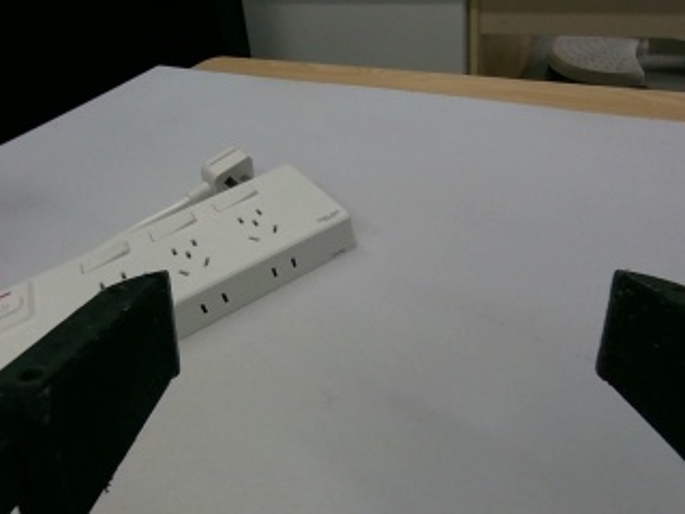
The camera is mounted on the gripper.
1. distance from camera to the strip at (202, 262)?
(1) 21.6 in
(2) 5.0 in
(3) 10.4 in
(3)
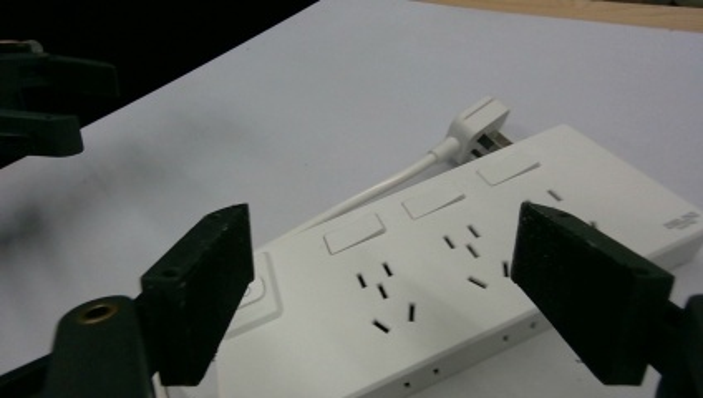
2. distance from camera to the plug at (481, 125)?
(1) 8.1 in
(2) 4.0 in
(1)
